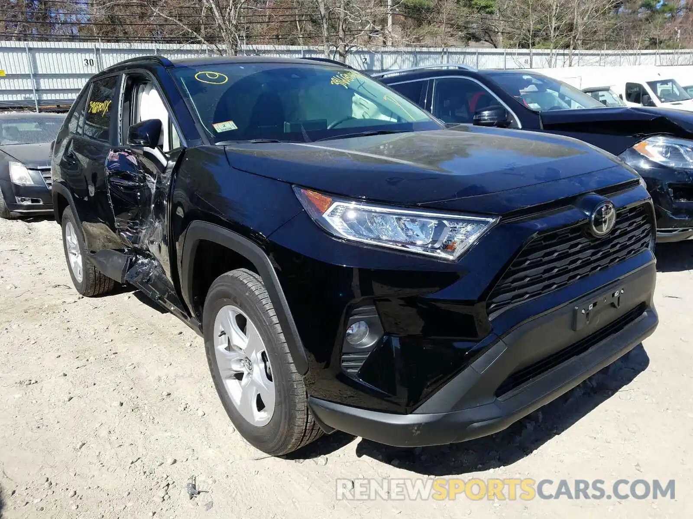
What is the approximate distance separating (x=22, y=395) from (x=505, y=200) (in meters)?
2.95

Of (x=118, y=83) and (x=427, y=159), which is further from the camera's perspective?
(x=118, y=83)

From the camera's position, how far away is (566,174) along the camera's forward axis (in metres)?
2.34

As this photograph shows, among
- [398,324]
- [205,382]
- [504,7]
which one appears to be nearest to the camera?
[398,324]

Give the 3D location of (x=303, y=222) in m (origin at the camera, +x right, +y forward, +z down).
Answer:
(-0.16, 2.08, -0.14)

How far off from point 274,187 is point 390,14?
20777 millimetres

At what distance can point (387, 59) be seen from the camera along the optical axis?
27.4 meters

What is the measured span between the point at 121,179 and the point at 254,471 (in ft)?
6.52

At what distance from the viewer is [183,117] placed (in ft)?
9.68

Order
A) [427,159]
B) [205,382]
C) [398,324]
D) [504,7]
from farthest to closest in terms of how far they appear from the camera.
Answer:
[504,7]
[205,382]
[427,159]
[398,324]

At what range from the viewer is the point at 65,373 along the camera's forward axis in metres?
3.53

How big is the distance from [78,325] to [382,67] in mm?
25345

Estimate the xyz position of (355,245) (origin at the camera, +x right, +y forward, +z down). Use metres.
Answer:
(0.03, 1.97, -0.05)

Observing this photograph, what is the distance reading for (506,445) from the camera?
2617 mm

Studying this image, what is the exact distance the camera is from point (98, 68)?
22016 mm

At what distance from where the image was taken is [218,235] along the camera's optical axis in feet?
8.02

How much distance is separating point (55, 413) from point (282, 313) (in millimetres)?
1776

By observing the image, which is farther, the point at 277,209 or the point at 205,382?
the point at 205,382

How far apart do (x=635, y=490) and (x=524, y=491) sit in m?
0.45

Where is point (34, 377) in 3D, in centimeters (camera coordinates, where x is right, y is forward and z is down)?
(-194, 349, 74)

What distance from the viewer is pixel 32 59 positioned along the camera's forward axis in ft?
68.3

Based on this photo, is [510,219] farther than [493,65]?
No

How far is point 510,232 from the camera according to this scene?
199 cm
